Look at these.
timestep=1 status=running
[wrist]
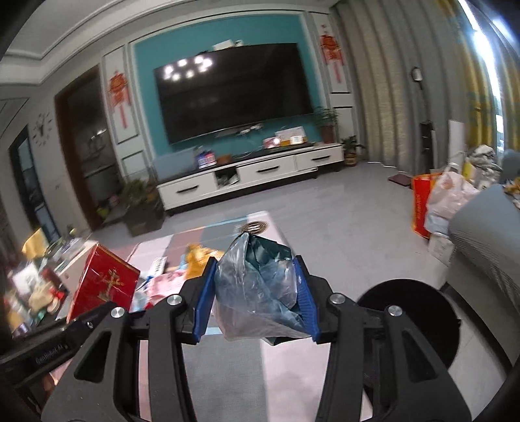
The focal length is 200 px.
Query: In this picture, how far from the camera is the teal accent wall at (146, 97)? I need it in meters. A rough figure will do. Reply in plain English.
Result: About 1.7 meters.
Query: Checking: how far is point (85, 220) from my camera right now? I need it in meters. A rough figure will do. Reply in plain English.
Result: 2.1 meters or so.
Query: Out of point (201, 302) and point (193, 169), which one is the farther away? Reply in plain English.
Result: I'd go with point (193, 169).
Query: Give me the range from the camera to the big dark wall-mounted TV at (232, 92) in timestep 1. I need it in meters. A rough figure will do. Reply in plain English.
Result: I'd estimate 1.9 meters.
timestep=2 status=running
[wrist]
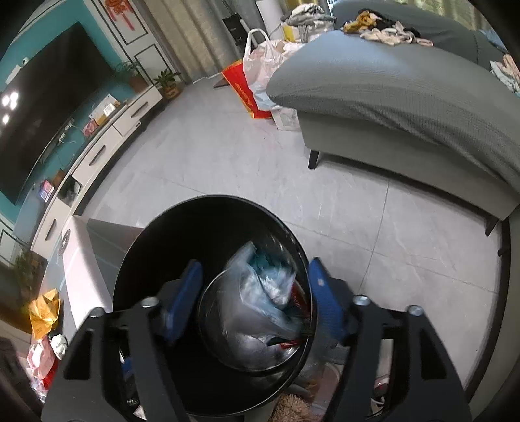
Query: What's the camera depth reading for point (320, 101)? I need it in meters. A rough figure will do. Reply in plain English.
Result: It's roughly 0.4 meters from the lens.
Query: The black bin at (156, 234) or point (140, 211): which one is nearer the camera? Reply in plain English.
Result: The black bin at (156, 234) is closer to the camera.
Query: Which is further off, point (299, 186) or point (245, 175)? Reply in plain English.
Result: Point (245, 175), by depth.
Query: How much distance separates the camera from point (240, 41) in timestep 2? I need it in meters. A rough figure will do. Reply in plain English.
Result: About 1.1 meters from the camera.
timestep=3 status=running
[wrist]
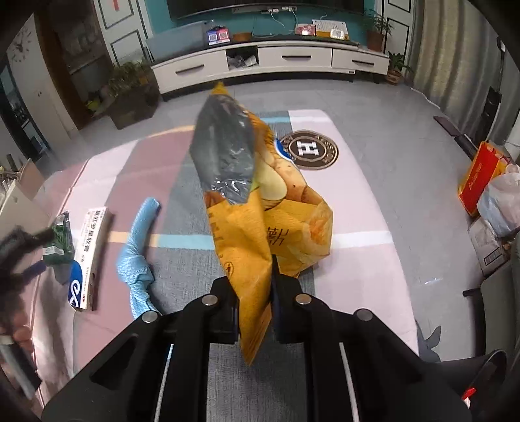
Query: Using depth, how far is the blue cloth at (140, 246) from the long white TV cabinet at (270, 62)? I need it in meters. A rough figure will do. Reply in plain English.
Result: Looks like 1.6 meters.
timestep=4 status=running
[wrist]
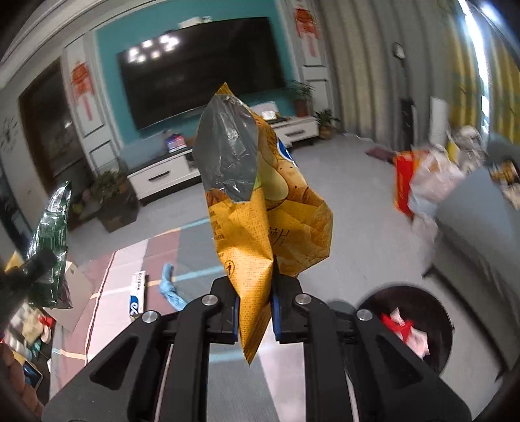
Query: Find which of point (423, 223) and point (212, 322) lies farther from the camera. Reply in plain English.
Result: It's point (423, 223).
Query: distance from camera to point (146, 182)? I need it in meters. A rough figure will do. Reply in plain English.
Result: Its depth is about 1.7 meters.
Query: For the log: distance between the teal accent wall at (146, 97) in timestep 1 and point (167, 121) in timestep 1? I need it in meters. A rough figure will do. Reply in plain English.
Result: Looks like 0.4 meters.
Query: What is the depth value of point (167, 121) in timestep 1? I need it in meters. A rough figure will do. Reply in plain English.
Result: Depth: 1.9 meters.
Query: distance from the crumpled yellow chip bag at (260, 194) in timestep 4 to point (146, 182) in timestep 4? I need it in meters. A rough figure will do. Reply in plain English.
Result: Around 2.0 meters.
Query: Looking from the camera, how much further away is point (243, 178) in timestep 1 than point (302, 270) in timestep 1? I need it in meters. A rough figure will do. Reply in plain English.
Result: Close to 1.9 meters.
